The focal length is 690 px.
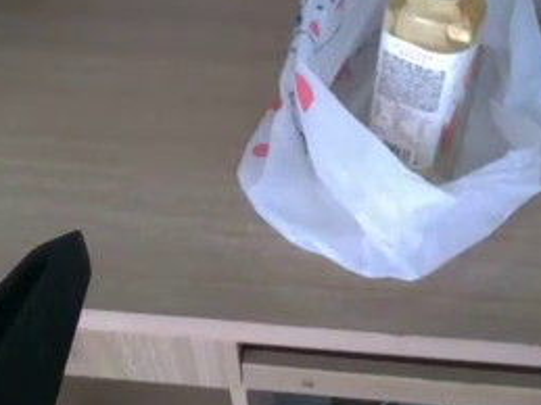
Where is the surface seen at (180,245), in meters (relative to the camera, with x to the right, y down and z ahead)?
(-0.064, 0.031, 0.489)

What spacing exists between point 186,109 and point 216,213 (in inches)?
4.46

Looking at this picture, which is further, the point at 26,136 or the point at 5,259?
the point at 26,136

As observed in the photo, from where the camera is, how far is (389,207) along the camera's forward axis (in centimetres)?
42.1

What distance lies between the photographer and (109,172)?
535 mm

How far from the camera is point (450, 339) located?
17.33 inches

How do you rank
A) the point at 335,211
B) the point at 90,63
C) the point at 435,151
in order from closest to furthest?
the point at 335,211
the point at 435,151
the point at 90,63

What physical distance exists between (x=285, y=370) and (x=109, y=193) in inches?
7.48

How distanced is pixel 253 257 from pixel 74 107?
0.212 metres

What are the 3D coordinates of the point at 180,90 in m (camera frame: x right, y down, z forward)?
(-0.076, -0.091, 0.595)

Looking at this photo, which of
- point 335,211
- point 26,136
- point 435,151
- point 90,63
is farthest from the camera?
point 90,63

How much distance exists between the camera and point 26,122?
22.45 inches

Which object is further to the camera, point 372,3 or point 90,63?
point 90,63

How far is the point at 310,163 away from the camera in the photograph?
1.559 ft

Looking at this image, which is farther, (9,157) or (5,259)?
(9,157)

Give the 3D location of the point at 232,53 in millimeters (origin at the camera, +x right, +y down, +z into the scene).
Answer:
(-34, -128, 627)

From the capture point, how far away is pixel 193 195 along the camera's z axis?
1.703 ft

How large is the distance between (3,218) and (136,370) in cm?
15.9

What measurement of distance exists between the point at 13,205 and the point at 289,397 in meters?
0.738

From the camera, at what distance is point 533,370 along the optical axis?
51.6cm

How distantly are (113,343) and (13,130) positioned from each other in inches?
7.41

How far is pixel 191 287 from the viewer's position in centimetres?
46.7

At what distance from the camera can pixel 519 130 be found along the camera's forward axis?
20.56 inches
